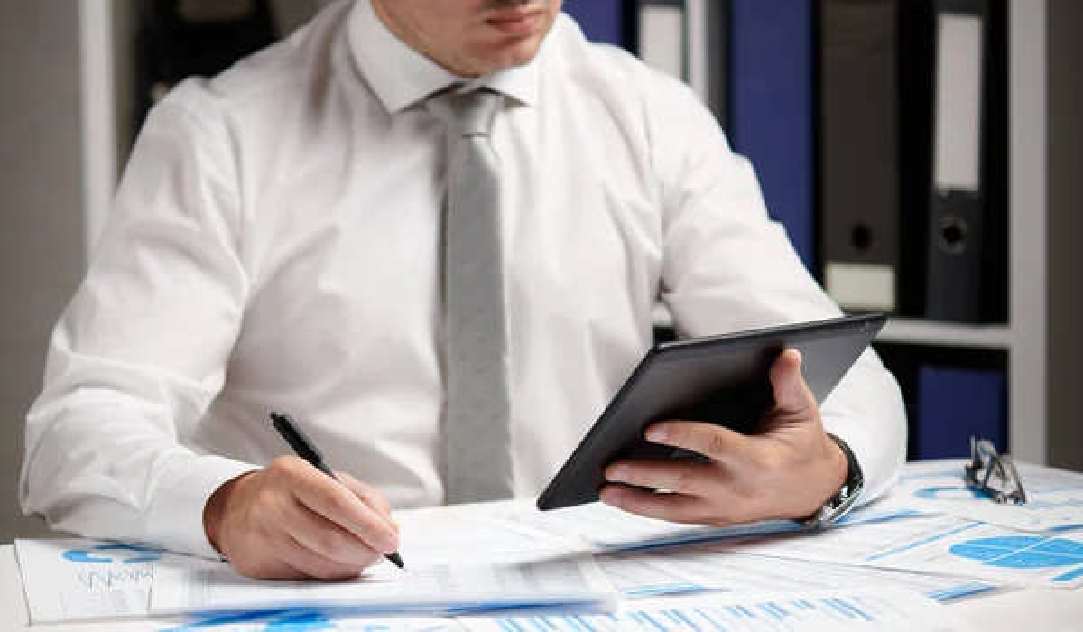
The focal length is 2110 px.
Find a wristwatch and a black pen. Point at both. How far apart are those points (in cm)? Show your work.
Wristwatch: pixel (840, 495), depth ~ 146.7 cm
Black pen: pixel (311, 455), depth ~ 136.7 cm
Offset across the image ~ 35.8 cm
Depth offset = 146.7 - 136.7 = 10.0 cm
Distance = sqrt(offset across the image**2 + depth offset**2) = sqrt(35.8**2 + 10.0**2) = 37.2 cm
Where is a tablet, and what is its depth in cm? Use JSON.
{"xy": [706, 392], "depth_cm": 137.0}
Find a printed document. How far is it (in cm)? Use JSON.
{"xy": [392, 587], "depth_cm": 126.7}
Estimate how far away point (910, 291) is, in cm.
217.4
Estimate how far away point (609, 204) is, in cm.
181.5
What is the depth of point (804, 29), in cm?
219.4
